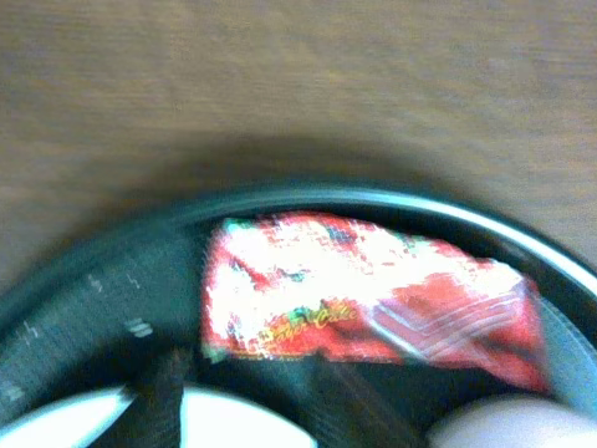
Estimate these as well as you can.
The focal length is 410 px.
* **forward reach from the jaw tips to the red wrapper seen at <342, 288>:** 5.7 cm
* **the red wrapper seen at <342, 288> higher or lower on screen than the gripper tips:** Higher
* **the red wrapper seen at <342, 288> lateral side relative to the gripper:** Right
